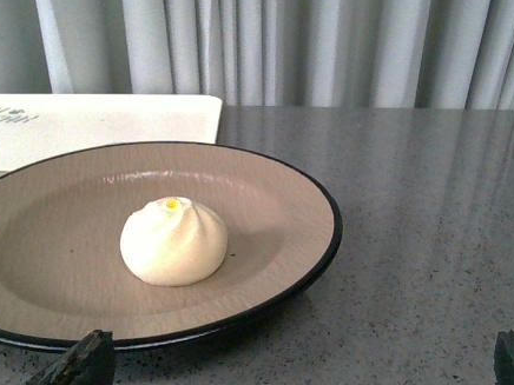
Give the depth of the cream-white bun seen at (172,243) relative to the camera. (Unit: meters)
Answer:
It's about 0.24 m away.
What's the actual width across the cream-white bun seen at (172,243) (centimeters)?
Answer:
I'd estimate 6 cm.
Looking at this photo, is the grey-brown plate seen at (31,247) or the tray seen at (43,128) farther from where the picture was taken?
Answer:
The tray, I'd say.
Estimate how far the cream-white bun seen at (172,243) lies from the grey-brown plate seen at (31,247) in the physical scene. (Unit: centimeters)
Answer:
Looks like 9 cm.
